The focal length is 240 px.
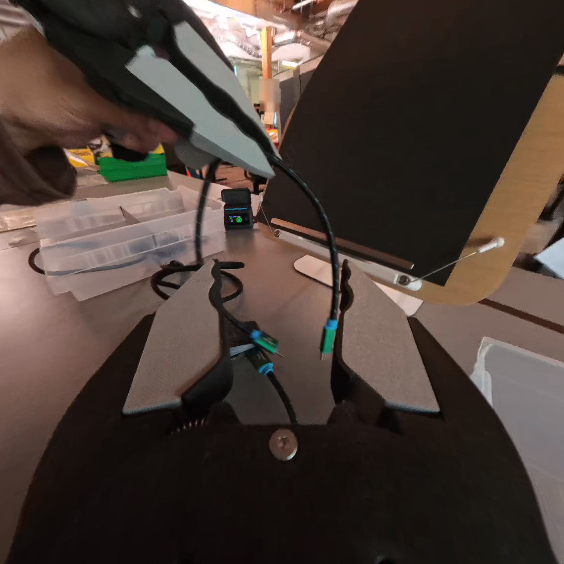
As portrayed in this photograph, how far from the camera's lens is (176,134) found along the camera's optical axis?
17.0 cm

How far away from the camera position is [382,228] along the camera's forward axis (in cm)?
28.4

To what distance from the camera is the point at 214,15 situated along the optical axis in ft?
15.614

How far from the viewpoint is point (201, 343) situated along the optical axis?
0.078 m

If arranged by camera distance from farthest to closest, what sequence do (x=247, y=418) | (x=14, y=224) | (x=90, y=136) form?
1. (x=14, y=224)
2. (x=247, y=418)
3. (x=90, y=136)

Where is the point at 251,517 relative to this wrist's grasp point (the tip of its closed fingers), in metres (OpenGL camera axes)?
(-0.005, -0.054, 0.113)

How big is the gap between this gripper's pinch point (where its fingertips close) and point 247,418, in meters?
0.167

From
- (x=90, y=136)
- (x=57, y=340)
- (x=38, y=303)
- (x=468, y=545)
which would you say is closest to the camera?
(x=468, y=545)

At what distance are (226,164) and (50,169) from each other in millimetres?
5217

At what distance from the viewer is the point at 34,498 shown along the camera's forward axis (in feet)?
0.149

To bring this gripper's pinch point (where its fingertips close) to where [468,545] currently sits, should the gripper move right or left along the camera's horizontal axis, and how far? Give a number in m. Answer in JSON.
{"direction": "right", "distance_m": 0.030}

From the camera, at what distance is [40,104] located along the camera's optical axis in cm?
15.2

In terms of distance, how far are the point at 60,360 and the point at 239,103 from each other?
342 mm

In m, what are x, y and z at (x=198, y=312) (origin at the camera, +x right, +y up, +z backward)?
(-0.032, -0.012, -0.091)

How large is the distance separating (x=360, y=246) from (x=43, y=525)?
0.304 metres

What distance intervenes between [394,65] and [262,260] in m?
0.351

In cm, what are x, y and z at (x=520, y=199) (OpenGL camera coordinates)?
(22.4, 7.7, -22.2)

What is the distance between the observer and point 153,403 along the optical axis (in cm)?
6.1

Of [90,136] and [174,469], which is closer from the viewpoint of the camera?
[174,469]

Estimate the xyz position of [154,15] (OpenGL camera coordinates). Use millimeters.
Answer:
(-75, 157, -140)

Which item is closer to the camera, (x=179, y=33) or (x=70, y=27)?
(x=70, y=27)

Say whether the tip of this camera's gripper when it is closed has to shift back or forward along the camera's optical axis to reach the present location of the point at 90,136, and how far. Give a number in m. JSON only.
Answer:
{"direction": "forward", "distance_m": 0.027}

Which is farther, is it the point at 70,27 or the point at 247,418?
the point at 247,418

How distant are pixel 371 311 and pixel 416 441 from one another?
46 millimetres

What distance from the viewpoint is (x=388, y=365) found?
0.234 ft

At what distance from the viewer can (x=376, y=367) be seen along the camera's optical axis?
0.232 ft

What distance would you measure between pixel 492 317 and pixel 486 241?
0.175 metres
